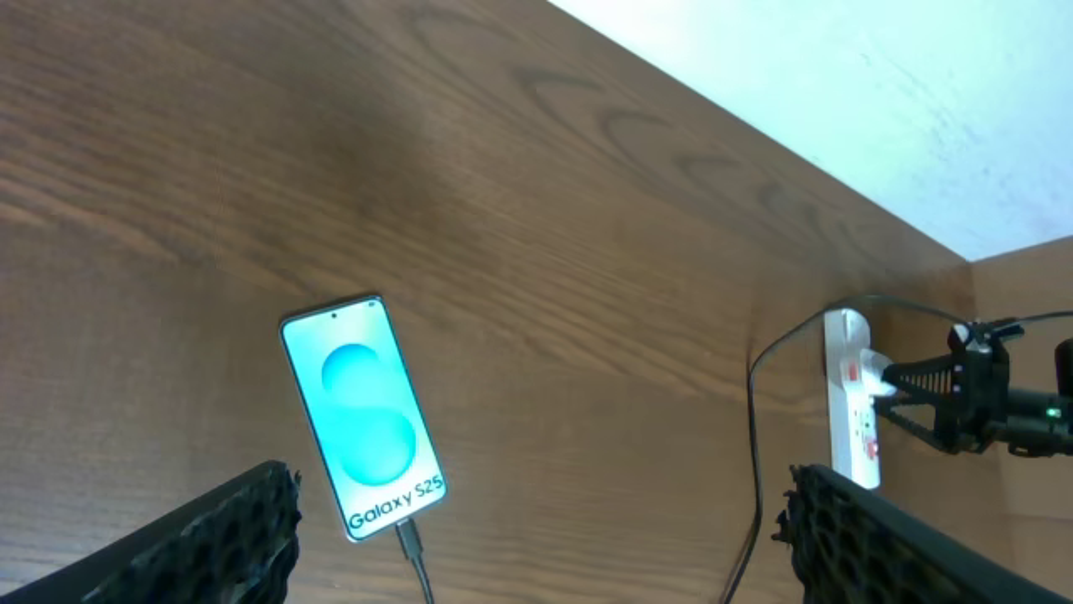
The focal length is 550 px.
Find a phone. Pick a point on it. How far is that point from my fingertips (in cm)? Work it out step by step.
Where the fingertips would meet: pixel (535, 496), depth ≈ 9.5 cm
Phone: pixel (347, 366), depth ≈ 35.5 cm
Forward = object depth − fingertip depth = 35.5 − 9.5 = 26.0 cm
Right of the fingertips ≈ -12.5 cm
Down from the fingertips ≈ 0.8 cm
Straight-line distance = √(forward² + right² + down²) = √(26.0² + (-12.5)² + 0.8²) = 28.9 cm
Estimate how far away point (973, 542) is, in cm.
74.4
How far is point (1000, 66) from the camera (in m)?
0.56
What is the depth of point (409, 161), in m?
0.42
